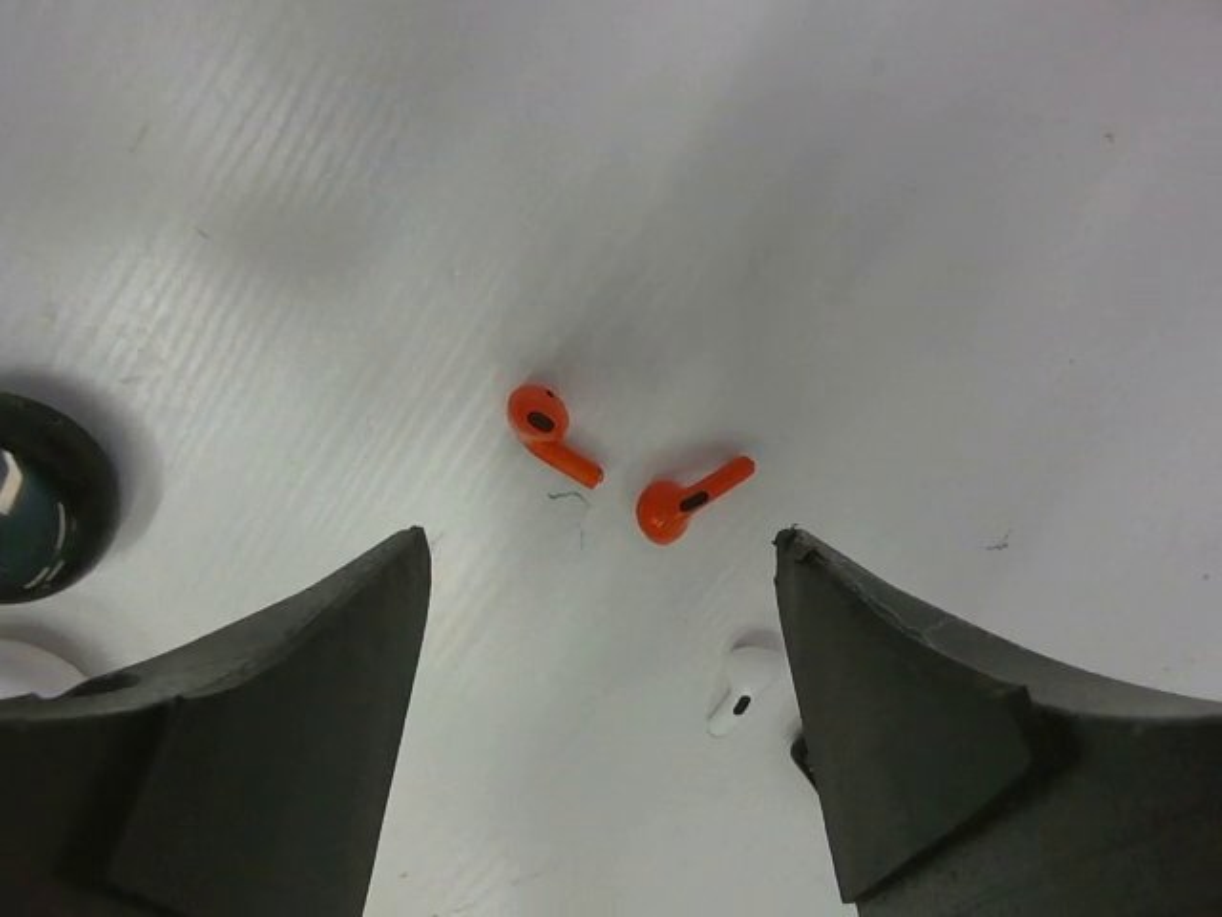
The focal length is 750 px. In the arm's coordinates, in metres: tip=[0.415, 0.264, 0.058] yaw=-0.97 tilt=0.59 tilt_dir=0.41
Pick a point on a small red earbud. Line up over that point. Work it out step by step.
Small red earbud: pixel (537, 411)
Going straight down, the gripper lands at: (583, 481)
Error right in the picture: about -0.011 m
Error up in the picture: about 0.019 m
Picture right, in the arm's axes = (cos(yaw), sin(yaw)) = (cos(-0.97), sin(-0.97)) = (0.565, -0.825)
Picture up, in the arm's axes = (-sin(yaw), cos(yaw)) = (0.825, 0.565)
Move = error right * picture right + error up * picture up = -0.011 * (0.565, -0.825) + 0.019 * (0.825, 0.565) = (0.009, 0.020) m
Goal = tip + move = (0.415, 0.264) + (0.009, 0.020) = (0.424, 0.284) m
Length of the move = sqrt(0.009^2 + 0.020^2) = 0.022 m
Already lined up (within 0.02 m)? 0.022 >= 0.02, so no
